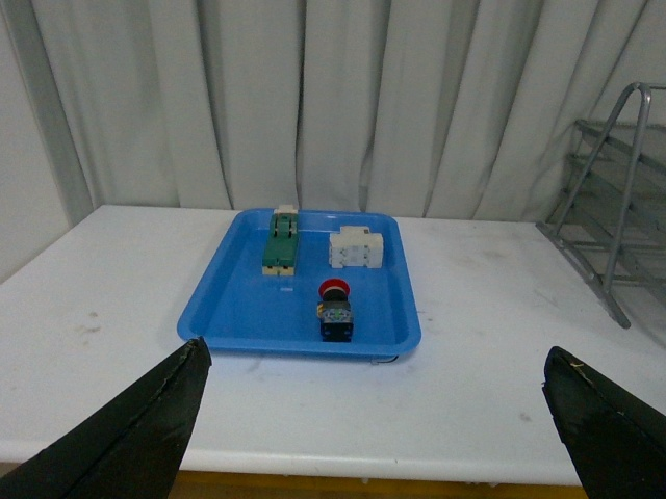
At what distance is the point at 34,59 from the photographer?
57.9 cm

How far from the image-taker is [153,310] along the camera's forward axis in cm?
51.0

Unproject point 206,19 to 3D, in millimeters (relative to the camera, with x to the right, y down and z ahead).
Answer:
(-175, -327, 570)

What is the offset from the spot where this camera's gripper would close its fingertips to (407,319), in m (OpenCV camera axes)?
(0.075, 0.051, 0.364)

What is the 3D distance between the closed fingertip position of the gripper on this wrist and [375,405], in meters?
0.326

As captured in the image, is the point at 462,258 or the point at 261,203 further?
the point at 261,203

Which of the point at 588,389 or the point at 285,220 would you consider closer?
the point at 588,389

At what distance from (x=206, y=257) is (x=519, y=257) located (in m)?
0.483

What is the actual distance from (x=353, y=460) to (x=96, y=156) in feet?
2.072

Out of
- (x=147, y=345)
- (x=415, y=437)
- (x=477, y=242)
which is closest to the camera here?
(x=415, y=437)

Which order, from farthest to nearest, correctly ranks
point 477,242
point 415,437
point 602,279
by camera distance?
point 477,242 > point 602,279 > point 415,437

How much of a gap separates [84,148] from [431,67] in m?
0.563

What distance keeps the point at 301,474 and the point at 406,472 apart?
0.295 ft

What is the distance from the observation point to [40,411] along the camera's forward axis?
0.382 meters

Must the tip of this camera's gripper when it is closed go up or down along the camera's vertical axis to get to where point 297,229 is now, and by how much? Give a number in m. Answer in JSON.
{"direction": "up", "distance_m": 0.061}

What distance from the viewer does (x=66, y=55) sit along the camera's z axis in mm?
595

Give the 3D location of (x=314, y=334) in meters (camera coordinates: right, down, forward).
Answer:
(-0.021, 0.092, 0.484)

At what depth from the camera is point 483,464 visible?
35.5 cm

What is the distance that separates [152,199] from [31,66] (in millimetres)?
252

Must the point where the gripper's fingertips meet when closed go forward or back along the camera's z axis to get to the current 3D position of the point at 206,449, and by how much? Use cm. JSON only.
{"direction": "forward", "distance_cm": 25.3}

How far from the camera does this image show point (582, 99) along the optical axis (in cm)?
61.7

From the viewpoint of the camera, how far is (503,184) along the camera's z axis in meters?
0.699

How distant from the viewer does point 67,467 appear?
0.061m

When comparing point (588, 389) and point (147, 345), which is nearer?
point (588, 389)

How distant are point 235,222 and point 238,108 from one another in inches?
6.87

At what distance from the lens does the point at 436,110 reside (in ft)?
2.077

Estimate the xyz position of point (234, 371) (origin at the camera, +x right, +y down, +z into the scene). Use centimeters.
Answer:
(-10.2, 12.1, 43.1)
